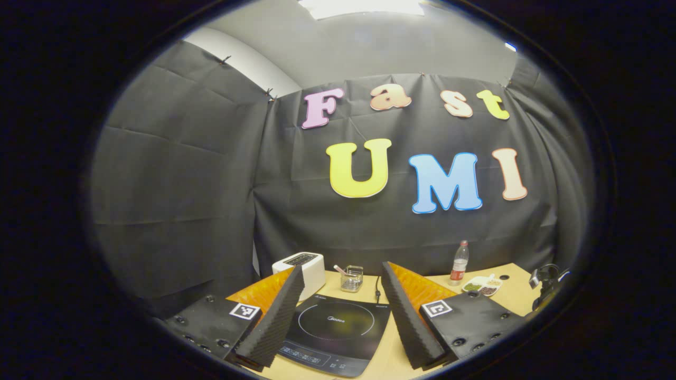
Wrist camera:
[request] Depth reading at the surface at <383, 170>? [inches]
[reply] 32in
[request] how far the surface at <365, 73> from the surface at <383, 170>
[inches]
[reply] 84in
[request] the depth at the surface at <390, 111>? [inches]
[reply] 34in
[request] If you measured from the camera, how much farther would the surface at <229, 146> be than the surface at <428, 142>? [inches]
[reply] 5in
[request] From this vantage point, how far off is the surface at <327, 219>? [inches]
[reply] 35in
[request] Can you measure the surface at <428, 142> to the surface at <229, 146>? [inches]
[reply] 47in
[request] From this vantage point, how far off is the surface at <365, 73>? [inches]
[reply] 73in
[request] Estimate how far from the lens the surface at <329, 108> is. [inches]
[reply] 40in
